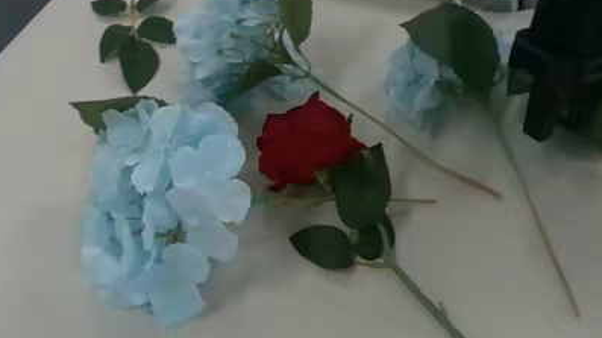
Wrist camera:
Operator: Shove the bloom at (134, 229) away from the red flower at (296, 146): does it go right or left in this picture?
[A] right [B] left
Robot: B
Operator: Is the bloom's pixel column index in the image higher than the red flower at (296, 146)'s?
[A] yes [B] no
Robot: B
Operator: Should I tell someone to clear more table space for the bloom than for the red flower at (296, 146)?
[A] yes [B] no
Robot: A
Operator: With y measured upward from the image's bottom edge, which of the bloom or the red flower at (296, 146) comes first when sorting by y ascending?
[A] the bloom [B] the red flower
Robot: A
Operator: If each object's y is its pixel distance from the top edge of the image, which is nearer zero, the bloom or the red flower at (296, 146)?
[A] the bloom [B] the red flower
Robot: B
